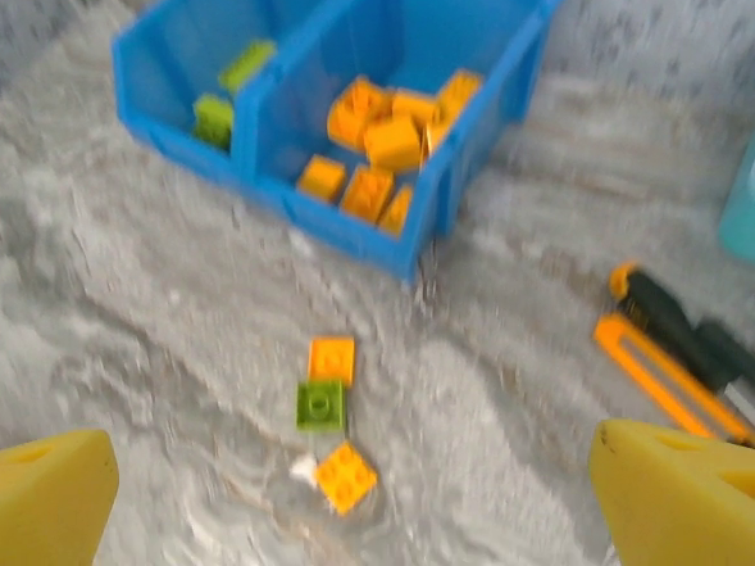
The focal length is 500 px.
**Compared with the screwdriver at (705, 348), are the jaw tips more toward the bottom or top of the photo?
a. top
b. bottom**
b

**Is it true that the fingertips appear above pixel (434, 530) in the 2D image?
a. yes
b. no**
a

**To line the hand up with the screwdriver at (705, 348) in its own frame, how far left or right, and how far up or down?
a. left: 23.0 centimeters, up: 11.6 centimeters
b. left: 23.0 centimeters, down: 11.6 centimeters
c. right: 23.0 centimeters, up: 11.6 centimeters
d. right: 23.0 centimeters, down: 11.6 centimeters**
d

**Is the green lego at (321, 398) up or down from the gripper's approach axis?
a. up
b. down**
b

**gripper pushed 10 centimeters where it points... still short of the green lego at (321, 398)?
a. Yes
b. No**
a

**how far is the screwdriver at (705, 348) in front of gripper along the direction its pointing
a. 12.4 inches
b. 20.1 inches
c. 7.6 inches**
c

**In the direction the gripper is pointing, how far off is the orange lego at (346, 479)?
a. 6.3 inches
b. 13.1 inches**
a

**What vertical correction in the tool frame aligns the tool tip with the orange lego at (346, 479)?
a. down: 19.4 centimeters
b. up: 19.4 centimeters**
a

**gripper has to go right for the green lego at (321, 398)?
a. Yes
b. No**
b

